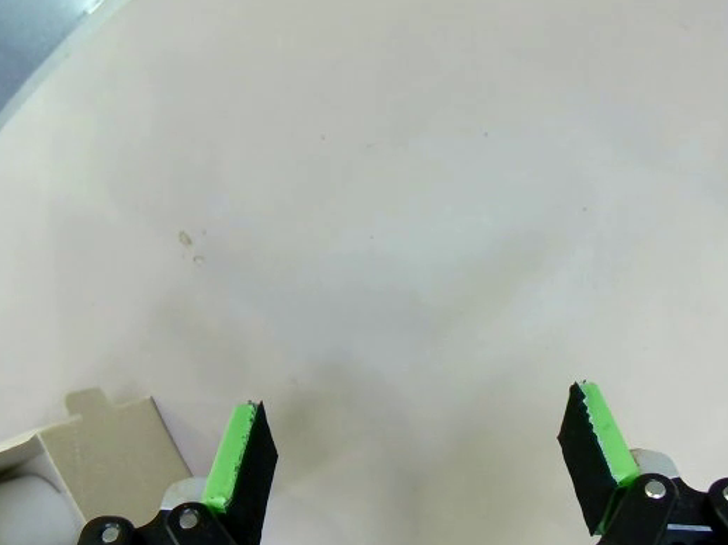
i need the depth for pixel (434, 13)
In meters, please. 0.246 m.
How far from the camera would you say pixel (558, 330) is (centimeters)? 22.3 cm.
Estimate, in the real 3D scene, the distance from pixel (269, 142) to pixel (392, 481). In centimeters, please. 18.1 cm.
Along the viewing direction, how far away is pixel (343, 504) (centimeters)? 23.5 cm.
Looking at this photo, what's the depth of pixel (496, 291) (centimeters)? 23.0 cm.
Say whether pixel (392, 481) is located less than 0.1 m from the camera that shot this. No.
